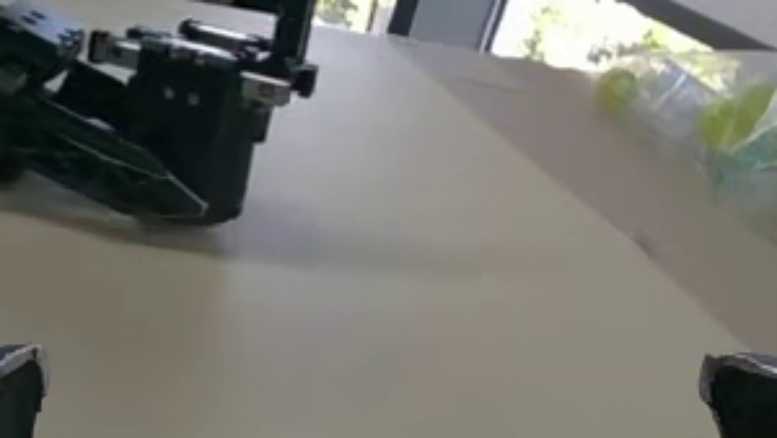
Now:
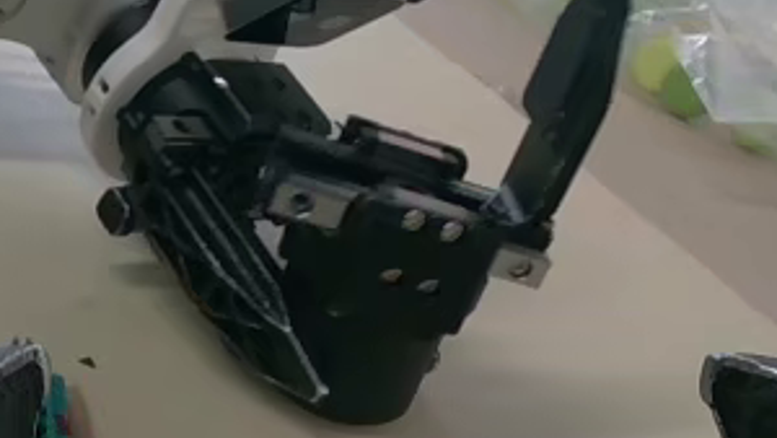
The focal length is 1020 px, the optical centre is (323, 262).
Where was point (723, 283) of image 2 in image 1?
out of view
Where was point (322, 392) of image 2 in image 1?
moved
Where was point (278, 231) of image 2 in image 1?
moved
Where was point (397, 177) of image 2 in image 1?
moved
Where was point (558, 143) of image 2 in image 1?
moved
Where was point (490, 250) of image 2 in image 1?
moved
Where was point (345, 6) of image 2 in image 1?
moved
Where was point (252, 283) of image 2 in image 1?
moved
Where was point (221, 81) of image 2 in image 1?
moved
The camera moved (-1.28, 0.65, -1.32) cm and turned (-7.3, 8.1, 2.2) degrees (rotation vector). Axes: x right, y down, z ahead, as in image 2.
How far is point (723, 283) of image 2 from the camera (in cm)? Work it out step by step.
In image 1: out of view, so can't triangulate
Depth: about 39.3 cm
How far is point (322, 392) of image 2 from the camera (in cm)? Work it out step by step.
In image 1: it moved, so can't triangulate
Depth: about 25.4 cm
